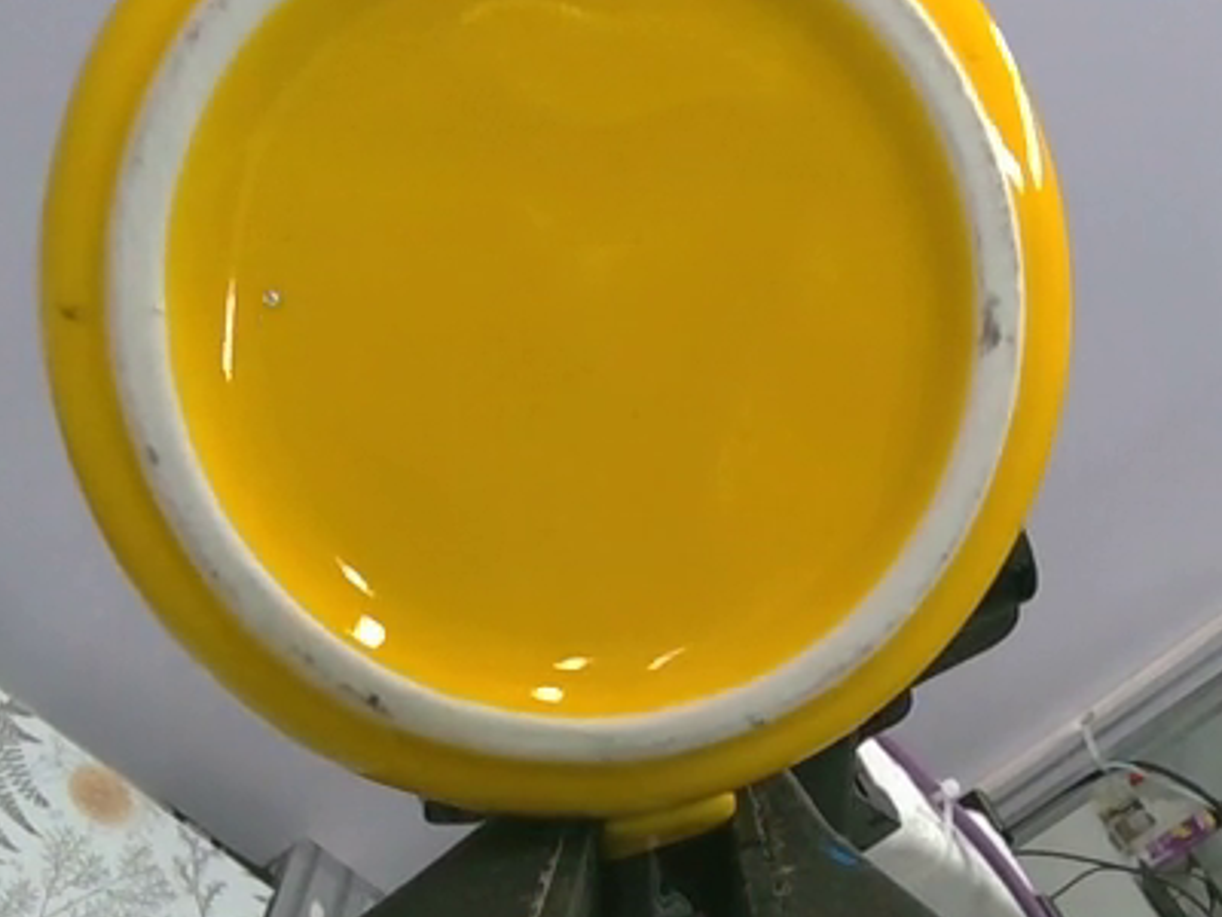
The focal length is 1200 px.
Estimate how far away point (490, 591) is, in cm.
10.3
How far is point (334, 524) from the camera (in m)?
0.10
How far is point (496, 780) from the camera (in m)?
0.10
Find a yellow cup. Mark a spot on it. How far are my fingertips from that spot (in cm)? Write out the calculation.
Where the fingertips would meet: pixel (667, 746), depth ≈ 14.9 cm
Yellow cup: pixel (557, 270), depth ≈ 10.0 cm
Ahead = object depth − fingertip depth = 10.0 − 14.9 = -4.9 cm
Right of the fingertips ≈ -0.9 cm
Down from the fingertips ≈ -4.6 cm
Straight-line distance = √(ahead² + right² + down²) = √((-4.9)² + (-0.9)² + (-4.6)²) = 6.8 cm
